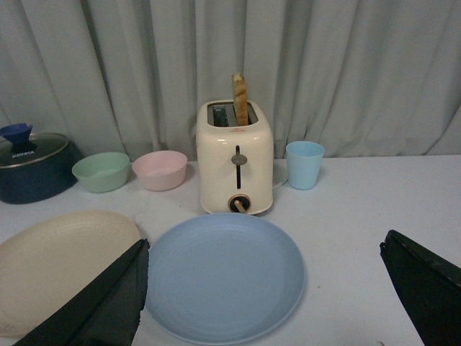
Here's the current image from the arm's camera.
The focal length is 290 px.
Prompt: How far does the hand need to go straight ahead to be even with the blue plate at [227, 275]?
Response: 20.5cm

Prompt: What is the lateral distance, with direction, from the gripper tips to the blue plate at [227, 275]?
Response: 1.3cm left

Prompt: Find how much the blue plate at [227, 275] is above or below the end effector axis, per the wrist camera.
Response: 25.4cm down

